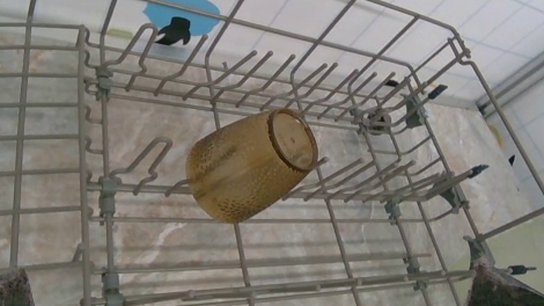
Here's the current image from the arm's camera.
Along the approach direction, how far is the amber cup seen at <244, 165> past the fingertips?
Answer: about 7.8 in
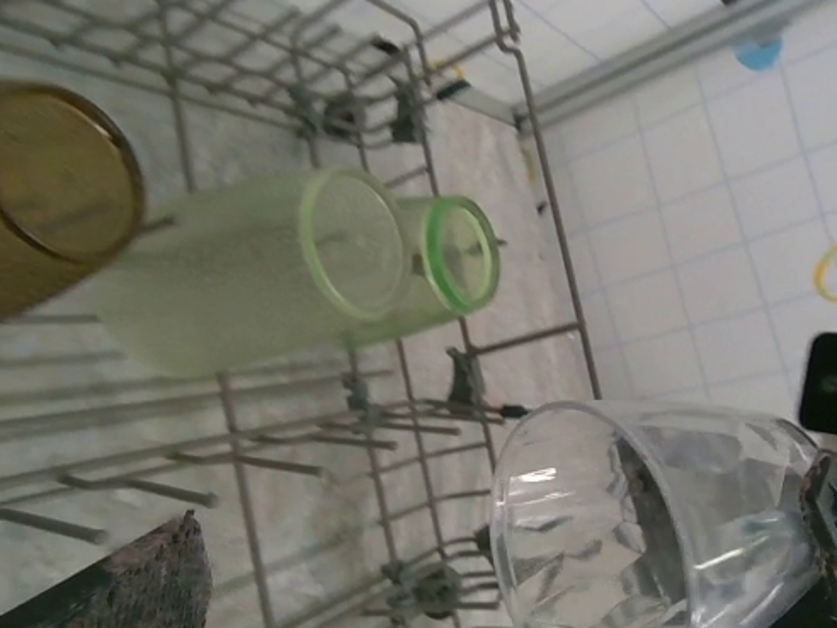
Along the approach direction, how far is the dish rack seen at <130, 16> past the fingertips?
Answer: about 13.1 in
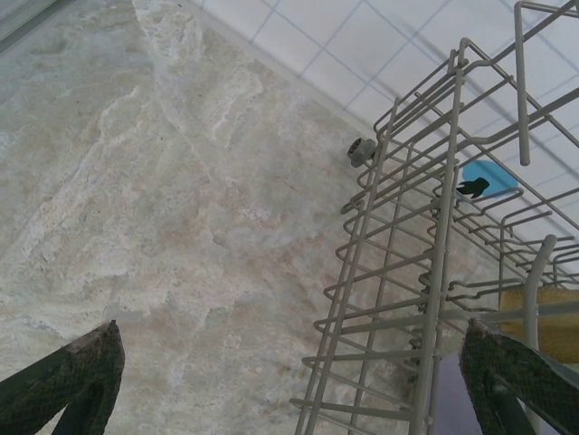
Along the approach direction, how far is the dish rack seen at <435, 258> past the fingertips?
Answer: about 3.5 in
